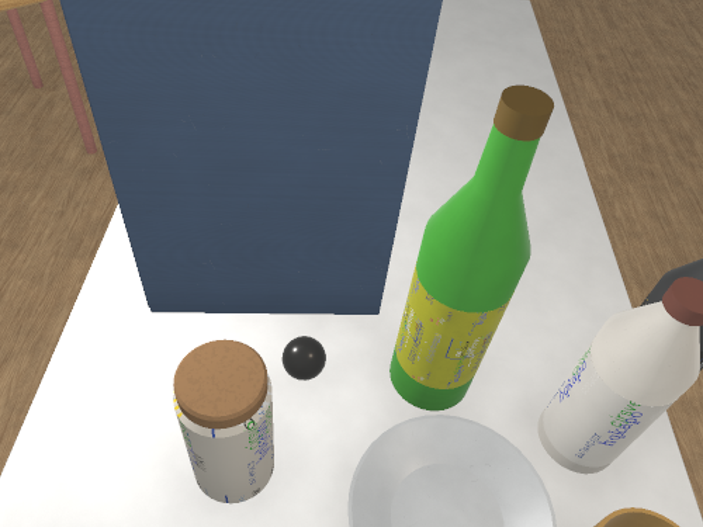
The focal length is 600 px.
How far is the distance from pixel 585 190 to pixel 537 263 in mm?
158

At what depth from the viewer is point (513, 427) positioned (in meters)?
0.534

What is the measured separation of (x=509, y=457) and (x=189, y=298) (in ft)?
1.058

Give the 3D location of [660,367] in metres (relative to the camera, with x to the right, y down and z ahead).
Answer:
(0.206, 0.069, 0.397)

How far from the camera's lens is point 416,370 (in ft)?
1.642

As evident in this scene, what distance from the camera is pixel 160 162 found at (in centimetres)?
44.3

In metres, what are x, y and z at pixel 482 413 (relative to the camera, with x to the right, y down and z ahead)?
(0.119, 0.137, 0.540)

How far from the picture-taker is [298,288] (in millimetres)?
565

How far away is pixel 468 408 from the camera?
54.3 cm

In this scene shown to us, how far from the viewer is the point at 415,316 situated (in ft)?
1.521

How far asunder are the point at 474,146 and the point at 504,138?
18.54 inches

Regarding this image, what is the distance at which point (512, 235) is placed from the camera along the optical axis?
1.272ft

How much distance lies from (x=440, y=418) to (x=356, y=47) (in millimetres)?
308

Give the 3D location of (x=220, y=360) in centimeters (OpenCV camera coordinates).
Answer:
(-8.6, 6.3, 38.8)

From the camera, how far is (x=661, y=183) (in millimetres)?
1785

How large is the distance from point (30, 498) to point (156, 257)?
21.2 centimetres

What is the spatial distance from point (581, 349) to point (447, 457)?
19.3 cm

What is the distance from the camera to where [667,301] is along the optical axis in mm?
384
